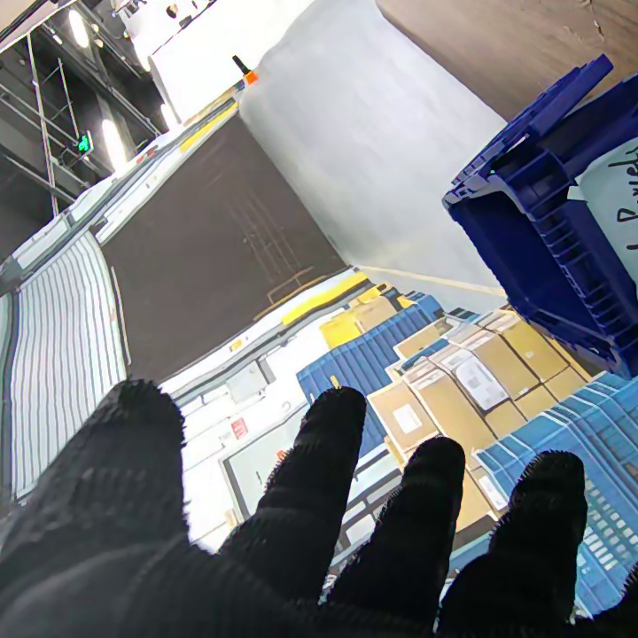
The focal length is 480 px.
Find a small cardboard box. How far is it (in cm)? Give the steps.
Location: (409, 426)
Edges: (383, 426), (421, 403)
Size in the image = √((421 - 383)² + (426 - 403)²) = 44 px
Physical size ≈ 5.4 cm
Depth = focal length · physical size / size in the image = 480 · 5.4 / 44 = 58.9 cm
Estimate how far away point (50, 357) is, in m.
0.864
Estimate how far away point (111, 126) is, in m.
4.480
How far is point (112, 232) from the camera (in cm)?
98.3
